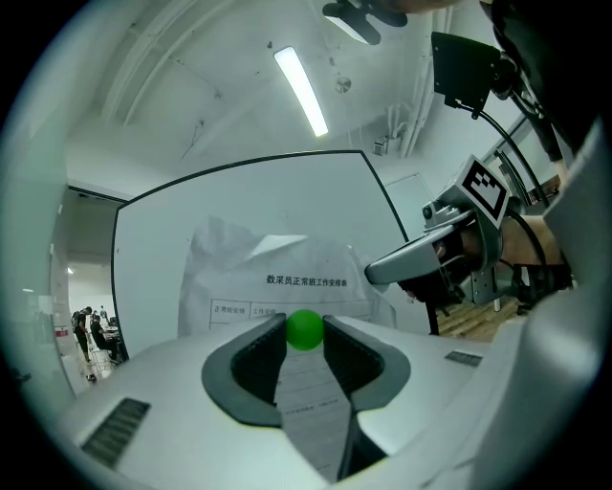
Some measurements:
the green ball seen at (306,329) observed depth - 10.0 cm
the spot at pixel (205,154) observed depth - 199.9 cm
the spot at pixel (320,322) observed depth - 10.2 cm
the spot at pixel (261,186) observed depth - 46.4 cm
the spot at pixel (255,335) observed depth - 6.6 cm
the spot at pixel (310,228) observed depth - 44.8 cm
